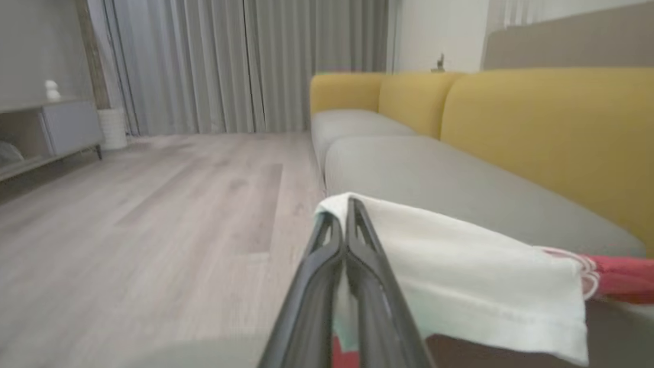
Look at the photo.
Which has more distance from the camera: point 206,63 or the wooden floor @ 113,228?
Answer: point 206,63
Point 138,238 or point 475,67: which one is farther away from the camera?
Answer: point 475,67
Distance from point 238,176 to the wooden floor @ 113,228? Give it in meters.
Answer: approx. 0.79 metres
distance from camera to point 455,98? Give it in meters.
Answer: approx. 1.34 metres
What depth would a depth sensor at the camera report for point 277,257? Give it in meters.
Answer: approx. 1.06 metres
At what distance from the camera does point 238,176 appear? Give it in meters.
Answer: approx. 1.95 metres
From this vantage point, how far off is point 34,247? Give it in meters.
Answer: approx. 1.14 metres
